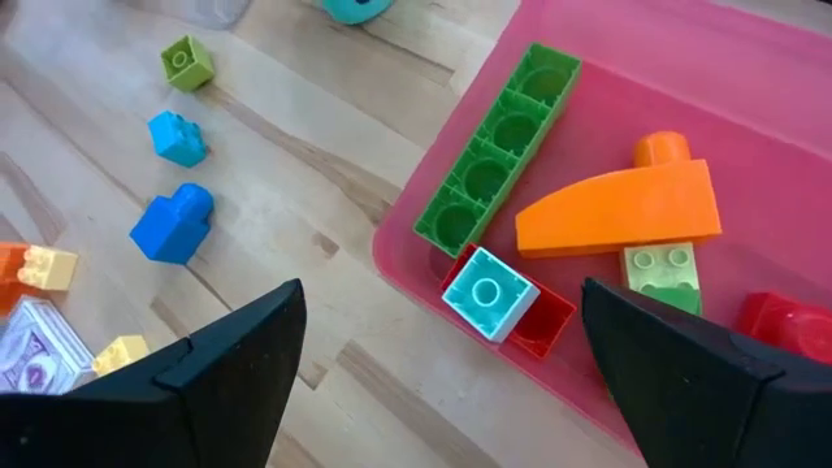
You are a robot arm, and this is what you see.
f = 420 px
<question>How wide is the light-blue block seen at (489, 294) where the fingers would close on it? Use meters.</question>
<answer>Around 0.035 m.</answer>
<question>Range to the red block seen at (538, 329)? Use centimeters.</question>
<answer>Around 22.1 cm.</answer>
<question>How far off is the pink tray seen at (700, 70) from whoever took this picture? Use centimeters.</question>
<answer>Around 24.3 cm.</answer>
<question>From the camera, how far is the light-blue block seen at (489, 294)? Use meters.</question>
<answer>Around 0.202 m.</answer>
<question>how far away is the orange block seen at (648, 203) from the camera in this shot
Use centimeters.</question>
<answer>Around 20.9 cm.</answer>
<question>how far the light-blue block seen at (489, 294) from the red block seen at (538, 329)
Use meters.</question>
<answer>Around 0.041 m.</answer>
